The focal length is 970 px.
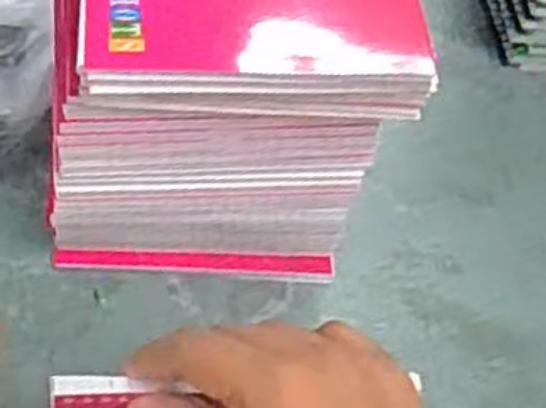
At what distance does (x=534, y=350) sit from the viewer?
18.61 inches

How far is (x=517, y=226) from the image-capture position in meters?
0.510

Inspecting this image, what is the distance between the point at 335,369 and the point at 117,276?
0.531ft

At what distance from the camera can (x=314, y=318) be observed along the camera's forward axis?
18.11 inches

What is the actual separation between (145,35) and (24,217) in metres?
0.149

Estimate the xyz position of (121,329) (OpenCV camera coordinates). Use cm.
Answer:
(-6.8, 5.5, 44.0)

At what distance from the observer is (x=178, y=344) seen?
327mm

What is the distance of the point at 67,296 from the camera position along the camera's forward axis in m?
0.445

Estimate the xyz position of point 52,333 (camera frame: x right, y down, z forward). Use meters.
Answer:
(-0.097, 0.057, 0.432)

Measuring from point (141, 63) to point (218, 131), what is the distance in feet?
0.182

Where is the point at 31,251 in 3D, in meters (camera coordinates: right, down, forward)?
(-0.113, 0.022, 0.452)

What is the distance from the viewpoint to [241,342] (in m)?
0.327

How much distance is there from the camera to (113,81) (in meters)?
0.344

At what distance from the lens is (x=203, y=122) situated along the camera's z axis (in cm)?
38.6

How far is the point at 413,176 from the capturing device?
1.681ft

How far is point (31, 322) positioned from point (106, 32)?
0.151 metres

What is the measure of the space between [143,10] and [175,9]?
0.040 feet
